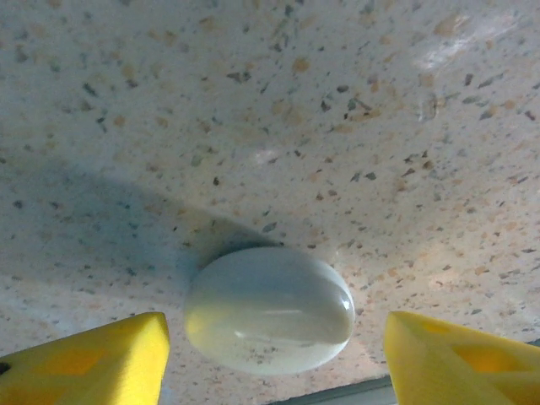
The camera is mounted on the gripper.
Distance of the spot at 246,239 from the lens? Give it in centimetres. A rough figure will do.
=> The camera is 9 cm from the spot at 246,239.
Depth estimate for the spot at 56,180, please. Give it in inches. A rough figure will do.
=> That's 3 in.
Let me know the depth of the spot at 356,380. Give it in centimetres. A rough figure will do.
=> It's about 16 cm away.
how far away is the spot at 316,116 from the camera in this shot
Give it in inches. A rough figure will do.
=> The depth is 3 in.
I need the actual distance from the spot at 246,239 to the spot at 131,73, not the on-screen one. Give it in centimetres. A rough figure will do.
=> They're about 5 cm apart.
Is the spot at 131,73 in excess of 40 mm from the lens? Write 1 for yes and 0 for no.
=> 1
